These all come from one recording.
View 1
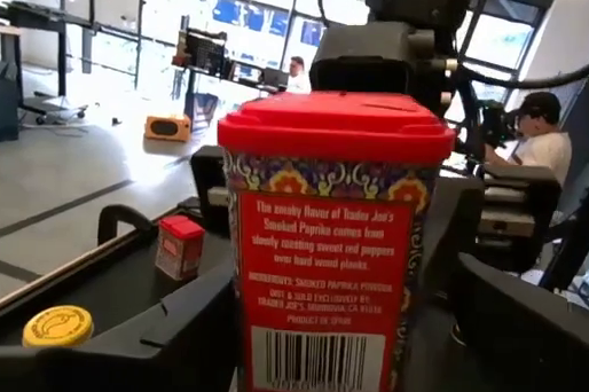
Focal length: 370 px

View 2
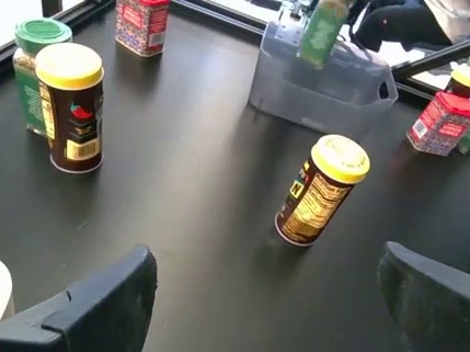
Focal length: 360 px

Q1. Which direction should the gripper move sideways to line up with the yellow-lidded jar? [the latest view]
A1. right

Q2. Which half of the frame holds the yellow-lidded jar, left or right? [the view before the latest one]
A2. left

